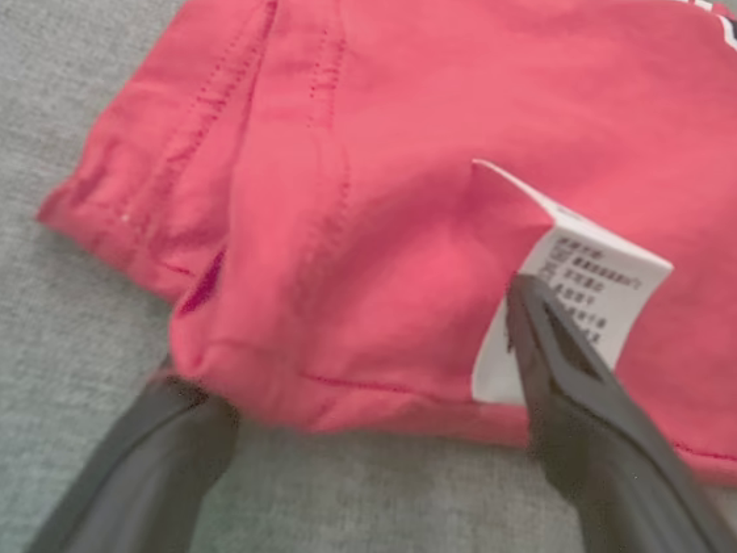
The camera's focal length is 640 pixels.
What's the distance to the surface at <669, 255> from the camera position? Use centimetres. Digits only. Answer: 13.4
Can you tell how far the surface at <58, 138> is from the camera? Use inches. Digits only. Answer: 4.6
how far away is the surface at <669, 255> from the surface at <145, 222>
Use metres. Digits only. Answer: 0.103
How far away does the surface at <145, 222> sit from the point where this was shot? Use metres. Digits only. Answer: 0.106
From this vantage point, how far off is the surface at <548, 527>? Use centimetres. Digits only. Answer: 11.8
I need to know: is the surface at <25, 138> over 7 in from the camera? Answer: No
